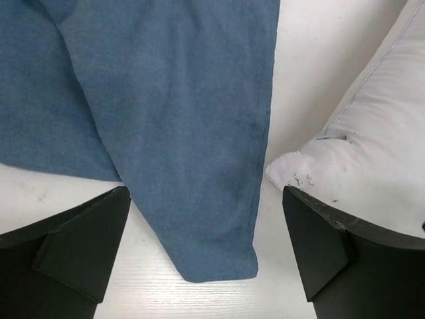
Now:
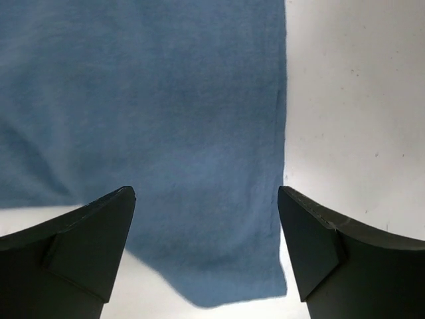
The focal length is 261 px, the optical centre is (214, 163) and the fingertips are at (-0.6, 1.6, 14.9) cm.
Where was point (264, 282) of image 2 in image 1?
[243, 261]
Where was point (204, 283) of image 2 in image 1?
[201, 254]
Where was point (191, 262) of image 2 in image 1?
[193, 237]
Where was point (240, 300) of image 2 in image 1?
[223, 276]
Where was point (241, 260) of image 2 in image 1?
[227, 243]
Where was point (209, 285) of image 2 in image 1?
[204, 257]
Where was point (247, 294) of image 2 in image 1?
[228, 272]
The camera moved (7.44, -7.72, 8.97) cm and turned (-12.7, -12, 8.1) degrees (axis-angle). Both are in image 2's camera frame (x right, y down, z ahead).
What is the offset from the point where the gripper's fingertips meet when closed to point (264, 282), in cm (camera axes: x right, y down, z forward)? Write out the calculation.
Same point in image 1: (243, 261)
Lens distortion: small
Corrected for the turn = (243, 261) rotated by (12.7, 12, -8.1) degrees = (307, 194)
Parallax in y = 194 − 282 = -88 px
Pixels from centre = 194 − 163 = 31 px
Depth = (focal length × move down − pixels from centre × move ahead) ÷ parallax = (261 × (-7.72) − 31 × 8.97) ÷ (-88) = (-2014.92 − 278.07) ÷ (-88) = -2292.99 ÷ (-88) = 26.1 cm
Right of the camera = (x − centre x) × depth ÷ focal length = (264 − 214) × 26.1 ÷ 261 = 5.0 cm
Down from the camera = (y − centre y) × depth ÷ focal length = (282 − 163) × 26.1 ÷ 261 = 11.9 cm
Offset = (right, down, depth) − fingertips = (5.0, 11.9, 26.1) − (-0.6, 1.6, 14.9) = (5.6, 10.3, 11.2) cm
Between the fingers? no
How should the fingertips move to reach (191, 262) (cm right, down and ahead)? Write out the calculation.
Same point in image 1: (193, 237)
Lens distortion: small
Corrected for the turn = (193, 237) rotated by (12.7, 12, -8.1) degrees = (254, 176)
Parallax in y = 176 − 262 = -86 px
Pixels from centre = 176 − 163 = 13 px
Depth = (focal length × move down − pixels from centre × move ahead) ÷ parallax = (261 × (-7.72) − 13 × 8.97) ÷ (-86) = (-2014.92 − 116.61) ÷ (-86) = -2131.53 ÷ (-86) = 24.8 cm
Right of the camera = (x − centre x) × depth ÷ focal length = (191 − 214) × 24.8 ÷ 261 = -2.2 cm
Down from the camera = (y − centre y) × depth ÷ focal length = (262 − 163) × 24.8 ÷ 261 = 9.4 cm
Offset = (right, down, depth) − fingertips = (-2.2, 9.4, 24.8) − (-0.6, 1.6, 14.9) = (-1.6, 7.8, 9.9) cm
Between the fingers? no
